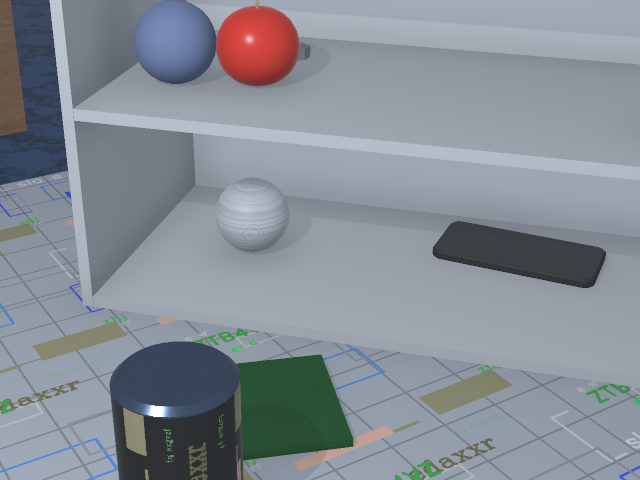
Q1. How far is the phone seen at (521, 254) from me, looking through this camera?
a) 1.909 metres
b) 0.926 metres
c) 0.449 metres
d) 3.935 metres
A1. b

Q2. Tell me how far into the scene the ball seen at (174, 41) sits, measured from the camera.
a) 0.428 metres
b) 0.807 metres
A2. b

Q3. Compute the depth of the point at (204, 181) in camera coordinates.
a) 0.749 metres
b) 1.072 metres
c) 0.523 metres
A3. b

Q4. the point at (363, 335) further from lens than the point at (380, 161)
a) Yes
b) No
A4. b

